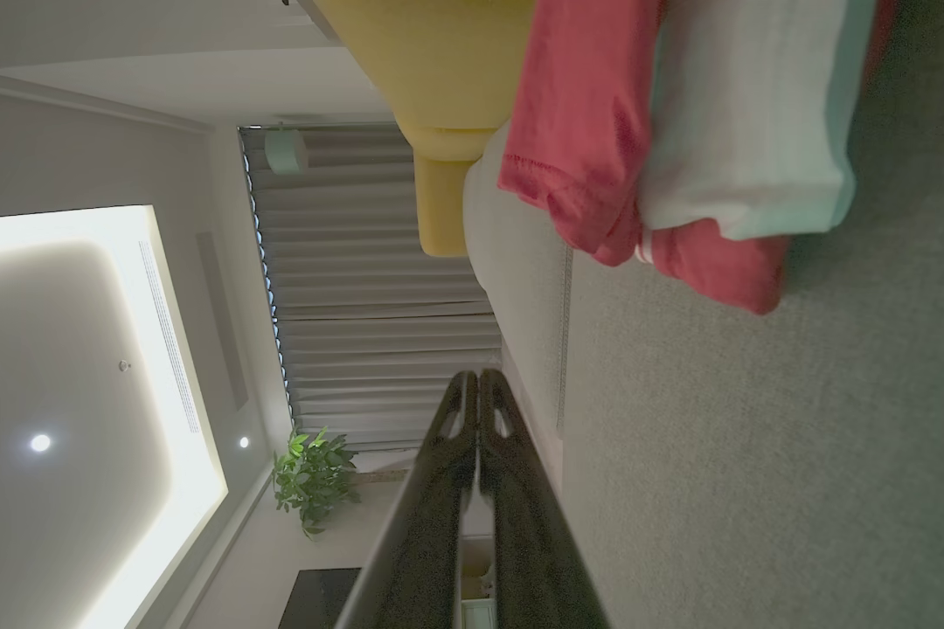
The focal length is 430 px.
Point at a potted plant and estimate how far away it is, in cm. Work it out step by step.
Pixel: (312, 470)
Endpoints: (277, 488), (349, 480)
Apparent size = √((349 − 277)² + (488 − 480)²) = 72 px
Real size ≈ 55.1 cm
Depth = focal length × real size / apparent size = 430 × 55.1 / 72 = 329.1 cm
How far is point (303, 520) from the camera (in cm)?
326.4
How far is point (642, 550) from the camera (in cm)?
24.4
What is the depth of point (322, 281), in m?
3.704
